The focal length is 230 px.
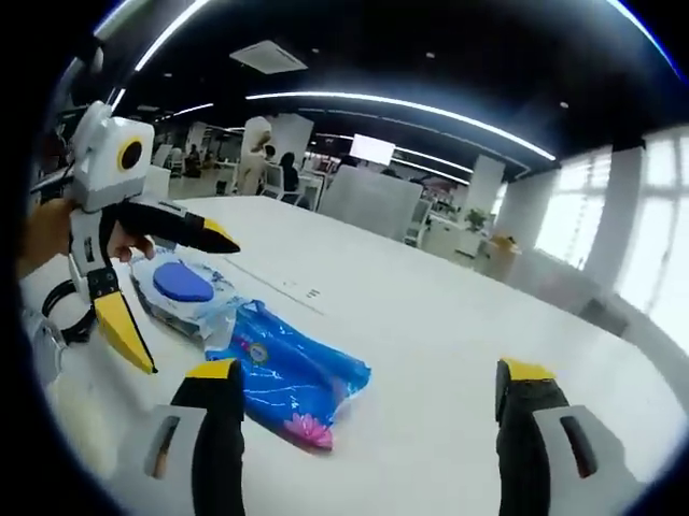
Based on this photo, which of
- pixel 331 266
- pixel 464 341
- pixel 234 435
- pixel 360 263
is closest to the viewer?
pixel 234 435

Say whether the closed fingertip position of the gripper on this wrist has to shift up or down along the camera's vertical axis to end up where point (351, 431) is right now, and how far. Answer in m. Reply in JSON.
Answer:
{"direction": "down", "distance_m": 0.082}

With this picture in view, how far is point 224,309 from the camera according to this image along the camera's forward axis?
0.207 meters

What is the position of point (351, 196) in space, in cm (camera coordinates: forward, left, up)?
(107.3, 6.8, 32.0)

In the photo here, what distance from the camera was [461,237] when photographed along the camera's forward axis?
9.286ft

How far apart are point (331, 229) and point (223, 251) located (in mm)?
564

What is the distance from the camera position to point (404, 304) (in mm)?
388

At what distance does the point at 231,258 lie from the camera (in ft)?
1.167

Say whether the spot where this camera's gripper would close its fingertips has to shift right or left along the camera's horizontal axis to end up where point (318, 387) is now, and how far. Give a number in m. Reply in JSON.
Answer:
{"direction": "left", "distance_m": 0.045}

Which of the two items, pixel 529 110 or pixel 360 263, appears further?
pixel 529 110

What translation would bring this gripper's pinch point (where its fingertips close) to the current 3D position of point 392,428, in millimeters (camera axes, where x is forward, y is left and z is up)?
(32, -12, -89)

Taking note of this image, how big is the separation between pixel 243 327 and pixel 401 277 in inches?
15.12

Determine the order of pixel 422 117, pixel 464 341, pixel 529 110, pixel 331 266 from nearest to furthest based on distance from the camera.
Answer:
pixel 464 341 → pixel 331 266 → pixel 529 110 → pixel 422 117

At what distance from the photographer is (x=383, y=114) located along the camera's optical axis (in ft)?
12.880

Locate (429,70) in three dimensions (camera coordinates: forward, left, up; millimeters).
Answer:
(2121, -831, 2522)

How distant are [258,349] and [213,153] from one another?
5.525m

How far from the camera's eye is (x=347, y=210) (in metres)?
1.070

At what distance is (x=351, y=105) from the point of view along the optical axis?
12.473ft

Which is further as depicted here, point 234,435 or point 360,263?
point 360,263

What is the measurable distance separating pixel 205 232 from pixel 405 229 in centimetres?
88.7

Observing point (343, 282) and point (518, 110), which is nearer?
point (343, 282)

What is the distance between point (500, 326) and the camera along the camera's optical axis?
0.402 m

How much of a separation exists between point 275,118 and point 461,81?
3.710 metres

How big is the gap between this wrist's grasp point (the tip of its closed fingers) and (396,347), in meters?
0.156

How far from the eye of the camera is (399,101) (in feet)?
9.988

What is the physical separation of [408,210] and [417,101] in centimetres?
318.8

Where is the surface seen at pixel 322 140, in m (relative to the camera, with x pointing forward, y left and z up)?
(3.649, 0.775, 2.198)
